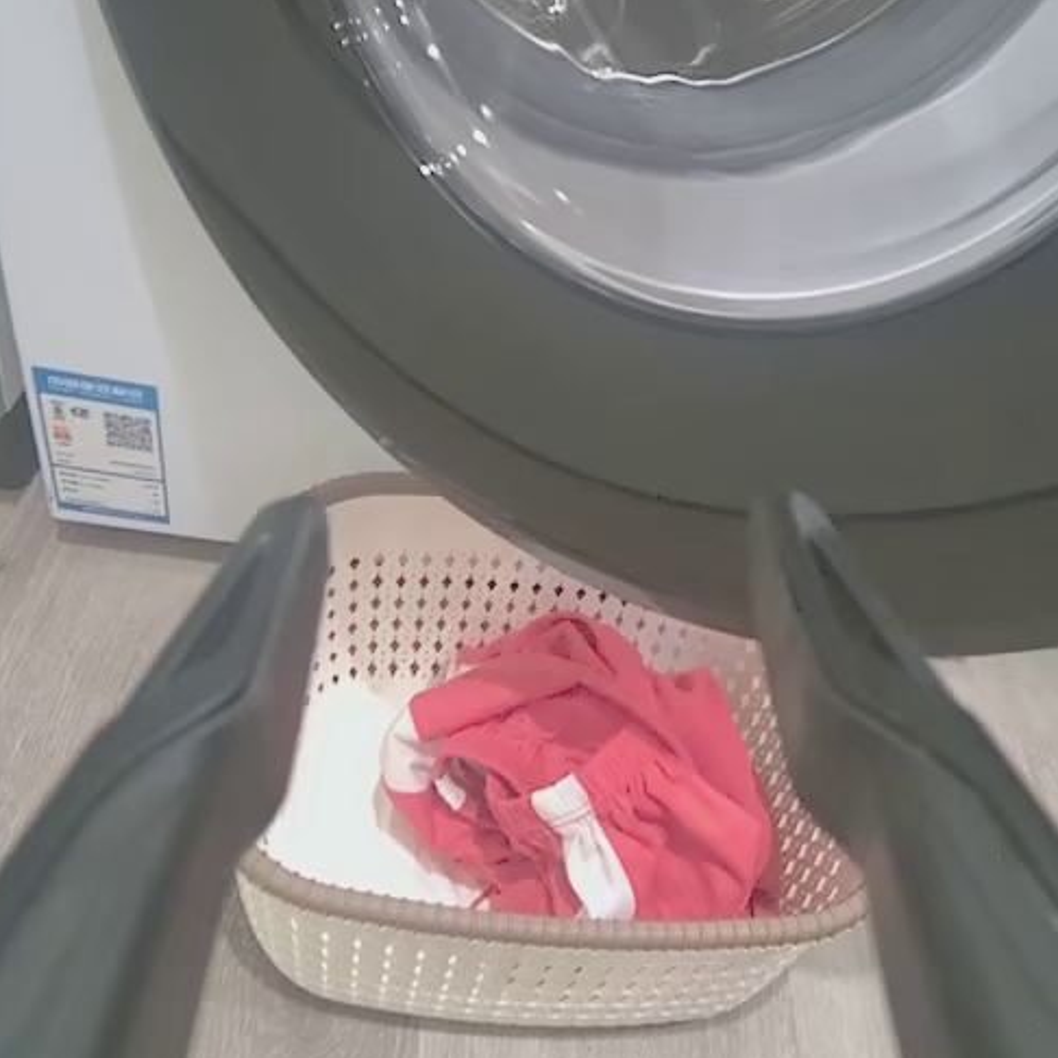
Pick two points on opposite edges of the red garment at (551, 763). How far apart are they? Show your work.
True size ≈ 17.4 cm
Endpoints: (389, 755), (752, 773)
Size in the image = sqrt((752 - 389)^2 + (773 - 755)^2) = 363 px
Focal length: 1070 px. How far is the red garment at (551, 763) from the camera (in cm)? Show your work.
Distance = focal length * true size / size in the image = 1070 * 17.4 / 363 = 51.3 cm
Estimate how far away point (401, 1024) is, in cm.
50.0
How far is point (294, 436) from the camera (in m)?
0.603
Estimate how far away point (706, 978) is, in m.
0.450
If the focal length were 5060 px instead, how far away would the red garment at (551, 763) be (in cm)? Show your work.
Distance = focal length * true size / size in the image = 5060 * 17.4 / 363 = 242.5 cm
